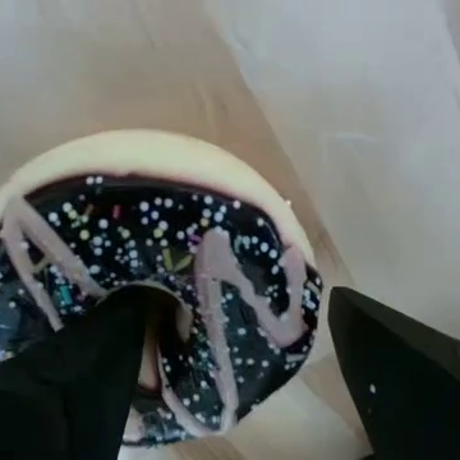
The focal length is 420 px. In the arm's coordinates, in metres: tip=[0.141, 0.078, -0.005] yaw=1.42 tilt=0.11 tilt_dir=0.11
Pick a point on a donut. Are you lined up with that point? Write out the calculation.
Donut: pixel (136, 208)
Spot straight below the gripper: (240, 302)
Offset right in the picture ≈ -0.024 m
Offset up in the picture ≈ 0.033 m
Picture right, in the arm's axes = (cos(yaw), sin(yaw)) = (cos(1.42), sin(1.42)) = (0.150, 0.989)
Picture up, in the arm's axes = (-sin(yaw), cos(yaw)) = (-0.989, 0.150)
Move = offset right · picture right + offset up · picture up = -0.024 · (0.150, 0.989) + 0.033 · (-0.989, 0.150) = (-0.036, -0.019) m
New position = tip + move = (0.141, 0.078) + (-0.036, -0.019) = (0.105, 0.059) m
Distance to move = √((-0.036)² + (-0.019)²) = 0.041 m
Lined up (within 0.02 m)? 0.041 ≥ 0.02, so no
